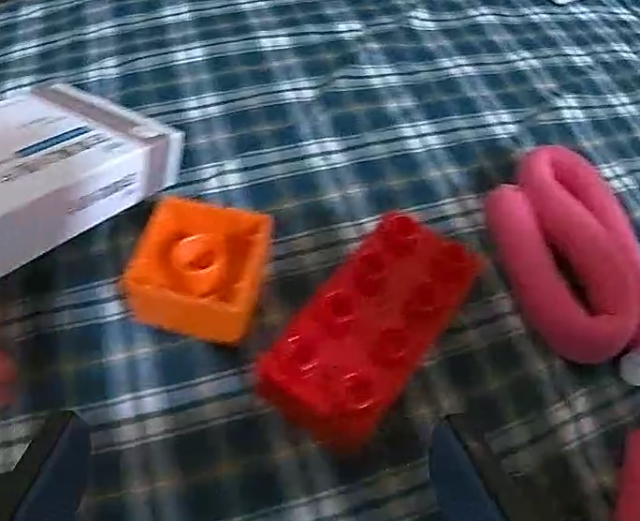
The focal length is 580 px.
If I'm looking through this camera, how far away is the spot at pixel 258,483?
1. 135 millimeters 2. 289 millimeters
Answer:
1.
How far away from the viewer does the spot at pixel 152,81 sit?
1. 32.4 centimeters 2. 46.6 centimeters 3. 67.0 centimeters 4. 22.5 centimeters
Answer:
4.
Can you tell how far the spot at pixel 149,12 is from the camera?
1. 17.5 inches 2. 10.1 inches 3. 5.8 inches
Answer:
2.
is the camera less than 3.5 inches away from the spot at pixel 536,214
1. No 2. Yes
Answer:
1.
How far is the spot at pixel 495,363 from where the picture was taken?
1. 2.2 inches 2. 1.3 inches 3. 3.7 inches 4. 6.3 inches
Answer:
4.
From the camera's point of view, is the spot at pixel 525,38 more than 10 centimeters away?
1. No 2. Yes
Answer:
2.
